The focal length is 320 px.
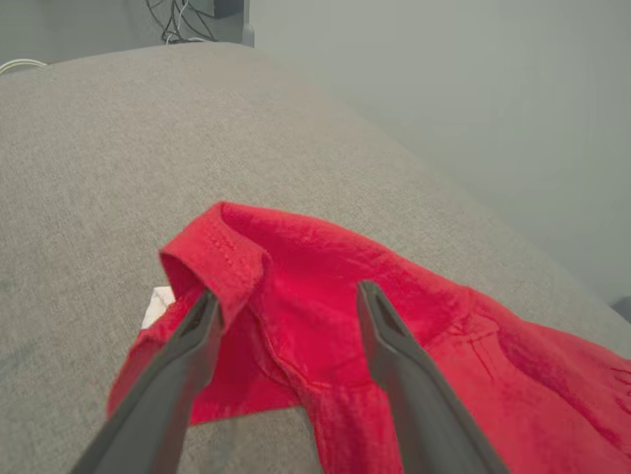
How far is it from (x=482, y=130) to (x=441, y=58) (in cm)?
12.3

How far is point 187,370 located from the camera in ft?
0.232

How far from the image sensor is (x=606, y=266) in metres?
0.473

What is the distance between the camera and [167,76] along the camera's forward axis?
34.6 centimetres

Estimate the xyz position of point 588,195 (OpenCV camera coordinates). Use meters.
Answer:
(0.364, -0.054, 0.459)

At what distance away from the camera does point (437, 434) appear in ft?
0.197

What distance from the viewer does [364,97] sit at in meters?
0.643

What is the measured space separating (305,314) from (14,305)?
15.6cm

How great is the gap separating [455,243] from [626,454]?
0.149 metres

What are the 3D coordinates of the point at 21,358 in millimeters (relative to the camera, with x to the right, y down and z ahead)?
(-144, 59, 140)

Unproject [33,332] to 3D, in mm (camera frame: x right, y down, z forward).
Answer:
(-144, 48, 148)

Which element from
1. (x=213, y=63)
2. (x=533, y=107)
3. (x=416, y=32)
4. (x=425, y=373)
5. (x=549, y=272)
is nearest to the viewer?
(x=425, y=373)

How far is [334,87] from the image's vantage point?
68.1 cm

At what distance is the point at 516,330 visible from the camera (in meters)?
0.174

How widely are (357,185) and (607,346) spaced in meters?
0.209

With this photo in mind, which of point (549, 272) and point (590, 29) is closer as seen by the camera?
point (549, 272)

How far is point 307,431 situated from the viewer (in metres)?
0.145

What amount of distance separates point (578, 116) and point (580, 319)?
0.320 meters

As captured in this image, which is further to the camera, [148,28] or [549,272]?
[148,28]

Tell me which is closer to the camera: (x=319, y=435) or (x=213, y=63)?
(x=319, y=435)

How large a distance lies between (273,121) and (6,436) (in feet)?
0.969

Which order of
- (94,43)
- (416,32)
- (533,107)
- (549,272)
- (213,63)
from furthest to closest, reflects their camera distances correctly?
(94,43)
(416,32)
(533,107)
(213,63)
(549,272)

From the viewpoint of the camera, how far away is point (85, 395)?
135 mm
